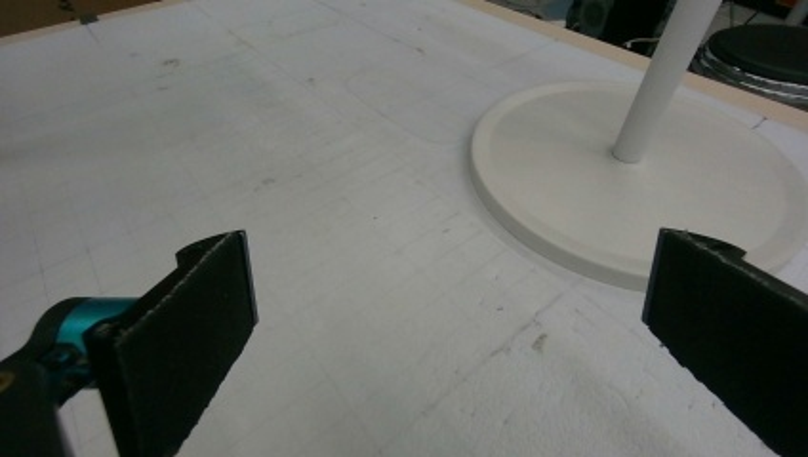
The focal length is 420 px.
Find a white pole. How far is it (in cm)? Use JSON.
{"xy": [648, 96], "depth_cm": 24.1}
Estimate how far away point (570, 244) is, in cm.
22.2
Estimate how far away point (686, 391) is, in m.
0.18
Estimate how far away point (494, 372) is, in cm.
18.6
